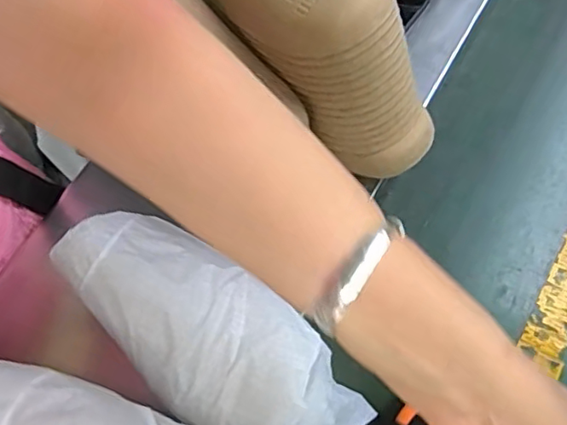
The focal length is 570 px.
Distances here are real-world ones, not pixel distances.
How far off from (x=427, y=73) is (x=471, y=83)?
4.3 centimetres

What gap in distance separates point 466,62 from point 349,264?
0.361m

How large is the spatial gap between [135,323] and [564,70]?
0.440 metres

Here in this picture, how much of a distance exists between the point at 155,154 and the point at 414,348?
134mm

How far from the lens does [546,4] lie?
55.3 centimetres

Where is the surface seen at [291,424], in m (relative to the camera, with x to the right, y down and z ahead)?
(0.005, 0.134, 0.360)

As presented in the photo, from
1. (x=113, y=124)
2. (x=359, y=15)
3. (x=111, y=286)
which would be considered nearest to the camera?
(x=113, y=124)

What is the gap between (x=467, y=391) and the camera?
9.43 inches

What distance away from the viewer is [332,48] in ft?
1.139

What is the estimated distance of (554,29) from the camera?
0.542 meters

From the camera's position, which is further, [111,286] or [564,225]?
[564,225]

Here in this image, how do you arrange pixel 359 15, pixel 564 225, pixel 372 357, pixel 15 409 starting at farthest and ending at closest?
pixel 564 225
pixel 359 15
pixel 15 409
pixel 372 357

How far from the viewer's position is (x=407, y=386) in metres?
0.252

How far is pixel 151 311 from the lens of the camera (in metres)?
0.382

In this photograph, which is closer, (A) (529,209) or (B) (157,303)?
(B) (157,303)

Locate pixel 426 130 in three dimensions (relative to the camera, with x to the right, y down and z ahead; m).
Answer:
(0.111, -0.064, 0.437)

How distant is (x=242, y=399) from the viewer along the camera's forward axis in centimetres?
36.7

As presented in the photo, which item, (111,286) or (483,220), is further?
(483,220)

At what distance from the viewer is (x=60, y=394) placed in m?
0.314

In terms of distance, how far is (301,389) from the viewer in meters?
0.371

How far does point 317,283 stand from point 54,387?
17.2 cm

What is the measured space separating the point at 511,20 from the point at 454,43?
3.11 inches

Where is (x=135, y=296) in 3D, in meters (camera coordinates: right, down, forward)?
(-0.096, 0.056, 0.382)
